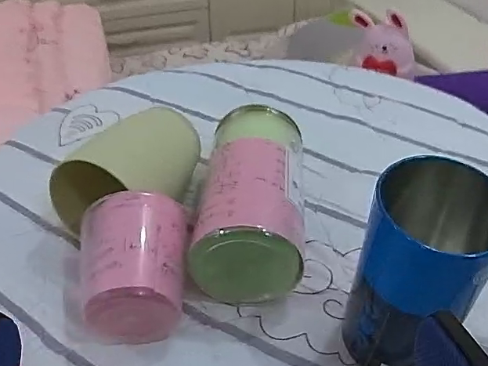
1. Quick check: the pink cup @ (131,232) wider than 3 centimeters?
yes
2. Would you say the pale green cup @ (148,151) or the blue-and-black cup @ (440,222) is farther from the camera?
the pale green cup
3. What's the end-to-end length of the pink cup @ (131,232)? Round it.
9 centimeters
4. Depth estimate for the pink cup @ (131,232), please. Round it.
26 centimeters
